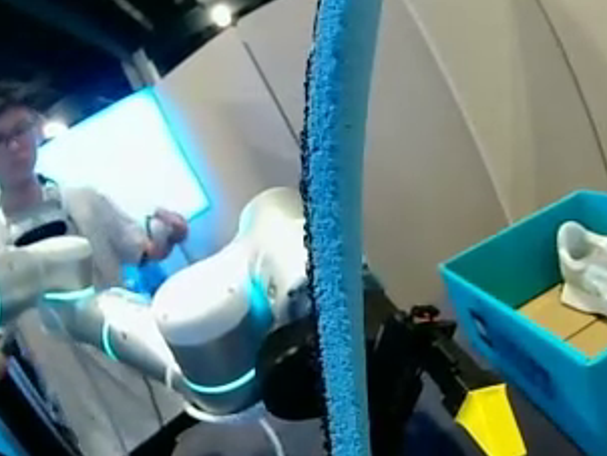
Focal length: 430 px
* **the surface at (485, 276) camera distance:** 24.7 in.
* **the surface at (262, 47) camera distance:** 69.5 in.
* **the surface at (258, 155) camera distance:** 73.8 in.
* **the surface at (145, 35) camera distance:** 199.1 in.
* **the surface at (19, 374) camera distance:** 83.9 in.
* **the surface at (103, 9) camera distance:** 180.8 in.
